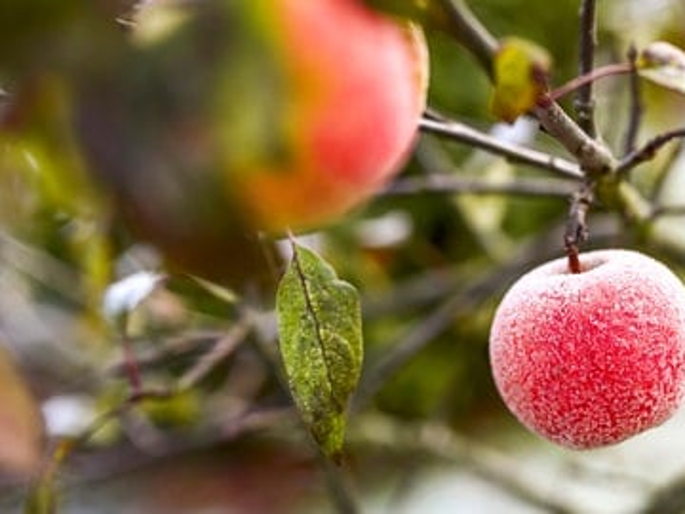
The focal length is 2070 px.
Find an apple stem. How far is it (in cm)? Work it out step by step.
Position in the image: (577, 225)
Edge pixels: (571, 271), (585, 181)
Size in the image = √((585 − 571)² + (271 − 181)²) = 91 px
Physical size ≈ 2.9 cm
Depth = focal length × physical size / size in the image = 2070 × 2.9 / 91 = 66.0 cm
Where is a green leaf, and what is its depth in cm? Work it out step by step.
Position in the image: (320, 345)
Edge pixels: (309, 250), (332, 457)
Size in the image = √((332 − 309)² + (457 − 250)²) = 208 px
Physical size ≈ 6.5 cm
Depth = focal length × physical size / size in the image = 2070 × 6.5 / 208 = 64.7 cm
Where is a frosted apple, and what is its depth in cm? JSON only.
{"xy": [596, 347], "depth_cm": 66.0}
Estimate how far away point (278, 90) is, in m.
0.497
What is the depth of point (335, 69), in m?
0.522
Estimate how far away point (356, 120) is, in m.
0.536
